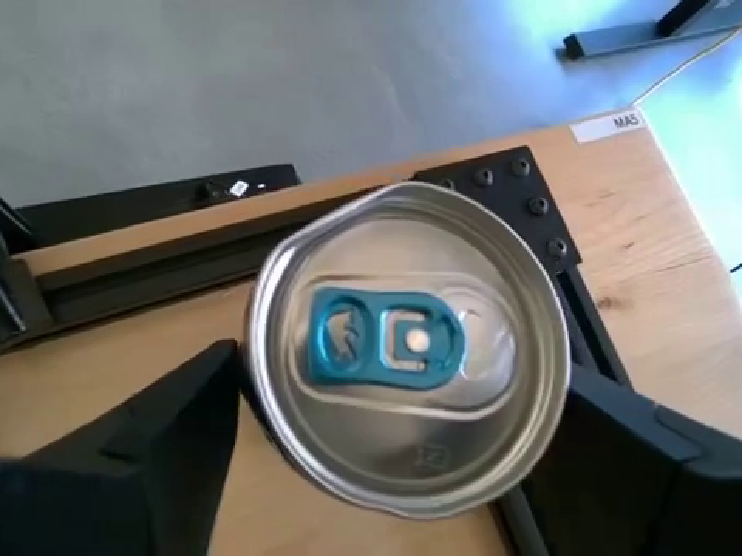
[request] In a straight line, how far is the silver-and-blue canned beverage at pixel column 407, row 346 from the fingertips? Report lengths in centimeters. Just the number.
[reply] 2.8
